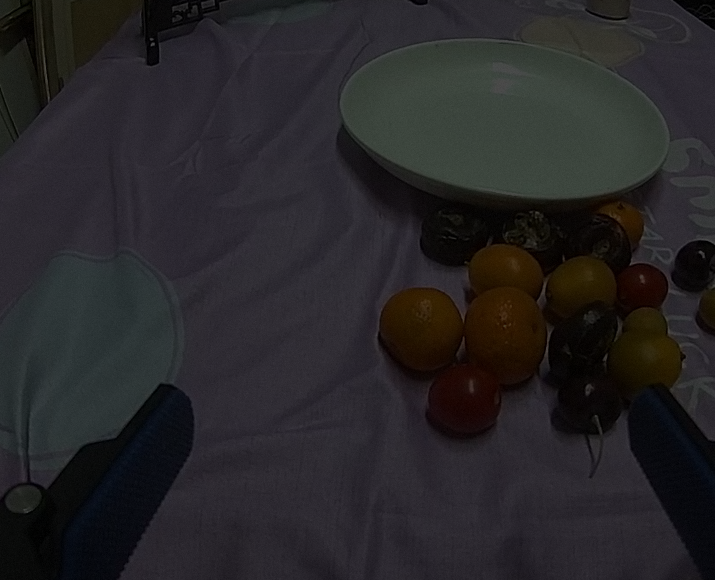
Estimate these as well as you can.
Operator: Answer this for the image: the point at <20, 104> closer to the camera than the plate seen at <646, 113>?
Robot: no
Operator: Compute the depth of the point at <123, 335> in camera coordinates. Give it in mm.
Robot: 281mm
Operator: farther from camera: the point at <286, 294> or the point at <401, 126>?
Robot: the point at <401, 126>
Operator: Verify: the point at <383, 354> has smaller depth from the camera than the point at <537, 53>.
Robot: yes
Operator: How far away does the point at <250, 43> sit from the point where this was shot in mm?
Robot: 590mm
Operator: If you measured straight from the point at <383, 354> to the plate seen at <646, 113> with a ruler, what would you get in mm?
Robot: 303mm
